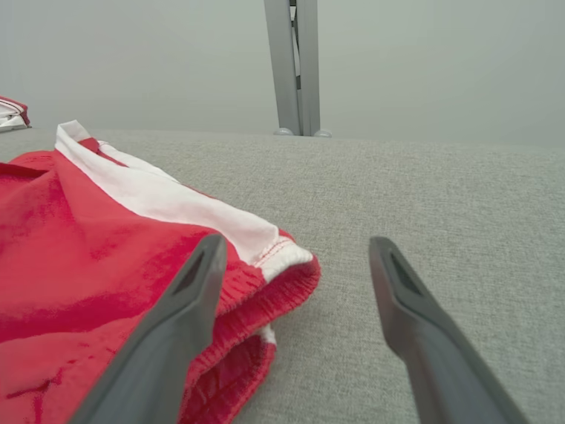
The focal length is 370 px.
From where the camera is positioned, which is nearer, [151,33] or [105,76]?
[151,33]

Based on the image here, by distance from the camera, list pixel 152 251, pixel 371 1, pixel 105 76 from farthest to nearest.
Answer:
pixel 105 76 > pixel 371 1 > pixel 152 251

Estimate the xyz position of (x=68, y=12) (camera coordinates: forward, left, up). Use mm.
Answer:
(635, 376, 351)

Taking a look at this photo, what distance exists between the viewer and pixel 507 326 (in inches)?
6.43

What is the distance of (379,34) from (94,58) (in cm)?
51.2

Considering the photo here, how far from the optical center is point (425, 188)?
0.26 m

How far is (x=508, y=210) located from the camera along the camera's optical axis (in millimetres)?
229

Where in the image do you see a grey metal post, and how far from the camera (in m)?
(292, 39), 0.585 m

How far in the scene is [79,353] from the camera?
0.11 meters

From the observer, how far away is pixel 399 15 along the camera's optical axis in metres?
0.52

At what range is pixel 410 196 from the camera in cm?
24.9

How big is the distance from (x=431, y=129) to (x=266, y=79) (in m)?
0.29

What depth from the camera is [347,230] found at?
0.732 ft

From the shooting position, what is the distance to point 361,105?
24.03 inches

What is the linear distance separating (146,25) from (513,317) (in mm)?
670

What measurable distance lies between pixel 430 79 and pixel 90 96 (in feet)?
2.08

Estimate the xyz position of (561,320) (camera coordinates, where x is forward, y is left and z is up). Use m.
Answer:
(0.163, -0.127, -0.050)

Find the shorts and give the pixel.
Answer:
(32,269)

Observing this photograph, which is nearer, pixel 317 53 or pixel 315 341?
pixel 315 341
